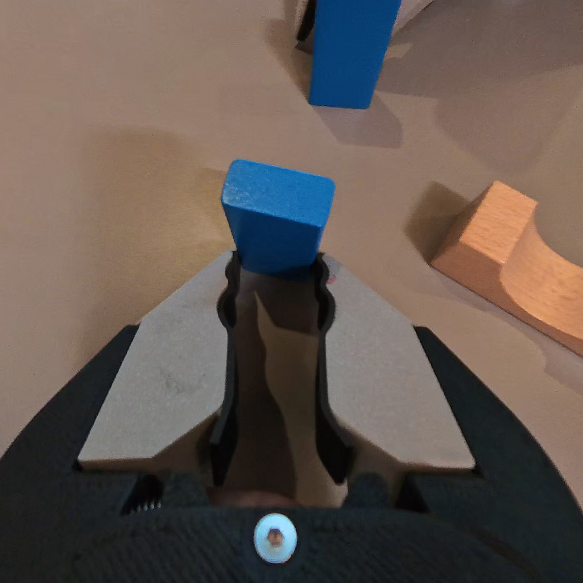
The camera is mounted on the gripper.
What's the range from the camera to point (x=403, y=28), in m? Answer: Around 0.188 m.
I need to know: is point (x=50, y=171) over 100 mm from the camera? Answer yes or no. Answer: Yes
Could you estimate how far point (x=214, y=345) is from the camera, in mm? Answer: The depth is 87 mm.
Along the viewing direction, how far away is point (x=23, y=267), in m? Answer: Looks like 0.151 m.
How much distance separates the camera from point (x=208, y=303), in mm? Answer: The depth is 101 mm.
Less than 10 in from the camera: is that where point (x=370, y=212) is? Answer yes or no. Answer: Yes
